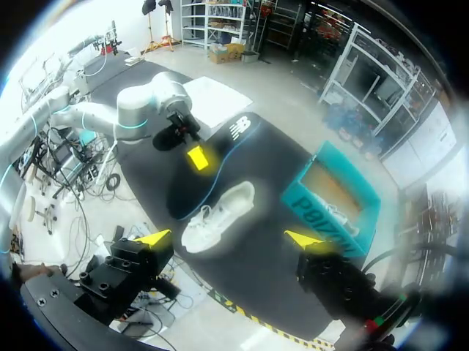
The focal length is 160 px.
Which one, the shoe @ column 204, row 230 or the shoebox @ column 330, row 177, is not the leftmost of the two? the shoebox
If rows were numbered upward starting from the bottom edge, which of the shoe or the shoebox would be in a higher-numbered row? the shoebox
Starting from the middle of the photo, should the arm slide right or left to touch the shoebox? right
Applying a synthetic depth-of-field filter focused right near the lens, which would lose more detail, the shoe or the shoebox? the shoebox
Moving straight from the camera at a steady speed, which of the shoe or the shoebox would be reached sooner? the shoe
Sweeping a ruler's edge top-to-bottom across the picture, which object does it meet first, the shoebox or the shoe? the shoebox
